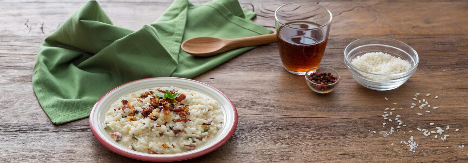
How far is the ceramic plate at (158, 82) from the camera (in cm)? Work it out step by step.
Opposite edges: (89, 119), (237, 119)
Physical size ≈ 22.7 cm
Size in pixels = 237 - 89 = 148 px
Focal length ≈ 590 px
Depth = focal length * physical size / size in pixels = 590 * 22.7 / 148 = 90.5 cm
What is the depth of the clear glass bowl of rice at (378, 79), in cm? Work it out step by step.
Opposite edges: (343, 61), (419, 61)
Physical size ≈ 13.0 cm
Size in pixels = 419 - 343 = 76 px
Depth = focal length * physical size / size in pixels = 590 * 13.0 / 76 = 100.9 cm
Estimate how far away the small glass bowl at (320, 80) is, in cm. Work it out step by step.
Opposite edges: (304, 77), (340, 77)
Physical size ≈ 5.9 cm
Size in pixels = 340 - 304 = 36 px
Depth = focal length * physical size / size in pixels = 590 * 5.9 / 36 = 96.7 cm
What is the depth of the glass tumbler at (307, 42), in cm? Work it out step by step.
Opposite edges: (303, 1), (303, 74)
Physical size ≈ 12.6 cm
Size in pixels = 74 - 1 = 73 px
Depth = focal length * physical size / size in pixels = 590 * 12.6 / 73 = 101.8 cm
